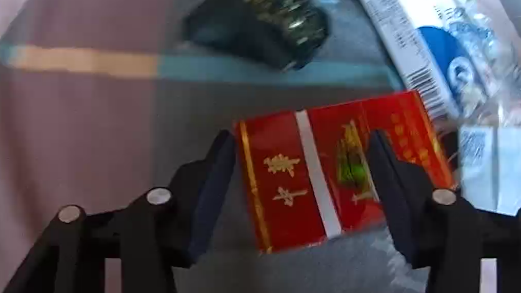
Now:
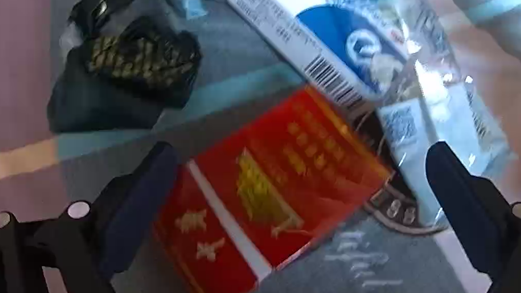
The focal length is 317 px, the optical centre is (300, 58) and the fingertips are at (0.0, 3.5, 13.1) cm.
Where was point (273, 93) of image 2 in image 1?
[374, 87]
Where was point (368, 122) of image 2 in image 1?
[448, 137]
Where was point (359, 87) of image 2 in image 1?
[449, 104]
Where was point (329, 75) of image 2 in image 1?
[427, 87]
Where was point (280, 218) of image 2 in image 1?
[363, 189]
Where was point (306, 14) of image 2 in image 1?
[424, 29]
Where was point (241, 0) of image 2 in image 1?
[374, 0]
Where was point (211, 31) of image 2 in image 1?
[336, 18]
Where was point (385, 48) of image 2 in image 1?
[477, 80]
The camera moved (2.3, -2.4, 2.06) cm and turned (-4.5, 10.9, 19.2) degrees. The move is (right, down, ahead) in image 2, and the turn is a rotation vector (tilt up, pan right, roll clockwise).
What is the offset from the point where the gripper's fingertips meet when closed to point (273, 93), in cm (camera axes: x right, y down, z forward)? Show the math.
Same point in image 1: (374, 87)
Lens distortion: small
Corrected for the turn = (374, 87) rotated by (4.5, -10.9, -19.2) degrees = (315, 47)
Shift in y = 47 - 93 = -46 px
Pixels from centre = 47 - 58 = -11 px
Depth = (focal length · move down - pixels from centre · move ahead) / shift = (317 · (-2.4) - (-11) · 2.06) / (-46) = (-760.8 - (-22.66)) / (-46) = -738.14 / (-46) = 16.0 cm
Right of the camera = (x - centre x) · depth / focal length = (273 - 300) · 16.0 / 317 = -1.4 cm
Down from the camera = (y - centre y) · depth / focal length = (93 - 58) · 16.0 / 317 = 1.8 cm
From the fingertips = (right, down, depth) - fingertips = (-1.4, 1.8, 16.0) - (0.0, 3.5, 13.1) = (-1.4, -1.7, 2.9) cm
Between the fingers? no
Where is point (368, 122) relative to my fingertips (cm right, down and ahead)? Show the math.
Same point in image 1: (448, 137)
Lens distortion: significant, but it mostly cancels in the depth
Corrected for the turn = (448, 137) rotated by (4.5, -10.9, -19.2) degrees = (392, 68)
Shift in y = 68 - 122 = -54 px
Pixels from centre = 68 - 58 = 10 px
Depth = (focal length · move down - pixels from centre · move ahead) / shift = (317 · (-2.4) - 10 · 2.06) / (-54) = (-760.8 - 20.6) / (-54) = -781.4 / (-54) = 14.5 cm
Right of the camera = (x - centre x) · depth / focal length = (368 - 300) · 14.5 / 317 = 3.1 cm
Down from the camera = (y - centre y) · depth / focal length = (122 - 58) · 14.5 / 317 = 2.9 cm
From the fingertips = (right, down, depth) - fingertips = (3.1, 2.9, 14.5) - (0.0, 3.5, 13.1) = (3.1, -0.6, 1.4) cm
Between the fingers? maybe
